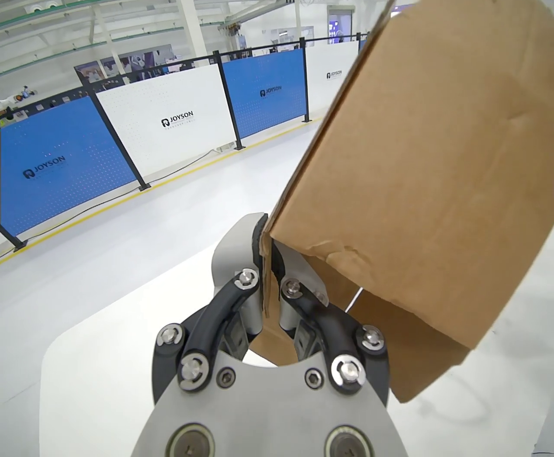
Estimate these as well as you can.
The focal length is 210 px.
Q1. What is the depth value of the spot at pixel 193,252 (meters)? Use a full sentence.
A1. Measured from the camera, the spot at pixel 193,252 is 1.4m away.

Q2. Tell me the distance from the viewpoint to the spot at pixel 269,204. Measure in meters. Use a full sentence.
A2. Seen from the camera, the spot at pixel 269,204 lies at a depth of 1.8m.

Q3. Between the spot at pixel 215,8 and the spot at pixel 201,190, how far is it (meters)? Use a full sentence.
A3. In the real scene, the spot at pixel 201,190 and the spot at pixel 215,8 are separated by 6.6m, point to point.

Q4. Measure the spot at pixel 193,252 to the spot at pixel 269,204, straight line. Measure in meters. Use a full sentence.
A4. In the real scene, the spot at pixel 193,252 and the spot at pixel 269,204 are separated by 0.7m, point to point.

Q5. How far away does the spot at pixel 169,101 sit from the point where this was shot (meters)? Use a full sentence.
A5. From the lens, the spot at pixel 169,101 is about 2.2m away.

Q6. Which is closer to where the photo was taken from, the spot at pixel 154,243 or the spot at pixel 215,8? Use a full sentence.
A6. Between the spot at pixel 154,243 and the spot at pixel 215,8, the one that comes first in depth is the spot at pixel 154,243.

Q7. Let me know the depth of the spot at pixel 201,190. Measure in meters. Use a full sentence.
A7. Relative to the camera, the spot at pixel 201,190 sits at a depth of 2.2m.

